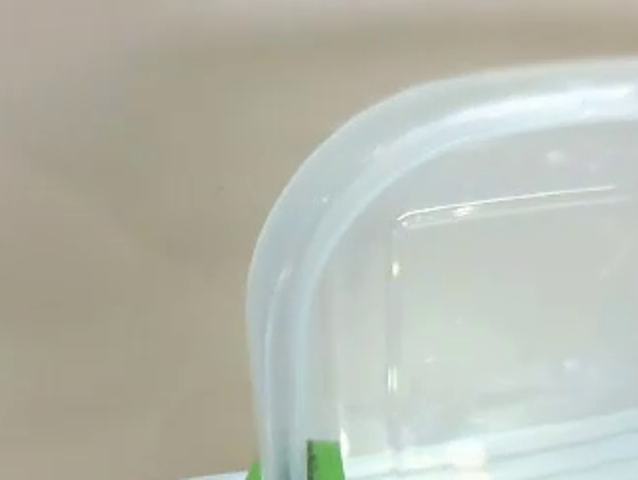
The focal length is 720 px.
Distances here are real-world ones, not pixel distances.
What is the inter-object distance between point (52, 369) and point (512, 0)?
0.28 metres

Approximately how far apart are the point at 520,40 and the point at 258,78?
124 mm

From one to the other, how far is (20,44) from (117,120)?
5.5cm

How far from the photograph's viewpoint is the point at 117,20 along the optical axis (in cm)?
29.2

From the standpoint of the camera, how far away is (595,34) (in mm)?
329

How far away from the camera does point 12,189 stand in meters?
0.30

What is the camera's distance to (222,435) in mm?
359

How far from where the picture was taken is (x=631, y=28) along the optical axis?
0.33 metres

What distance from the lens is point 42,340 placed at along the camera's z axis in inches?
12.90

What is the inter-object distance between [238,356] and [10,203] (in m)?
0.13

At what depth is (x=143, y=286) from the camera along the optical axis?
328mm

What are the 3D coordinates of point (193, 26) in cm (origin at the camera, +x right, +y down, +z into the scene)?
(-5.3, -9.3, 29.8)

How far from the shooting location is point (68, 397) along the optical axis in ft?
1.11

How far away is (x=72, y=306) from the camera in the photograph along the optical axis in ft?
1.07

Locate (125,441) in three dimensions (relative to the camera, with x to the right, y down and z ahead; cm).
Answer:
(-9.9, 10.3, 35.2)

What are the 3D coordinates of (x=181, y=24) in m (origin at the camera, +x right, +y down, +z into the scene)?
(-0.058, -0.093, 0.297)

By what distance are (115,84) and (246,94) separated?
5.7cm
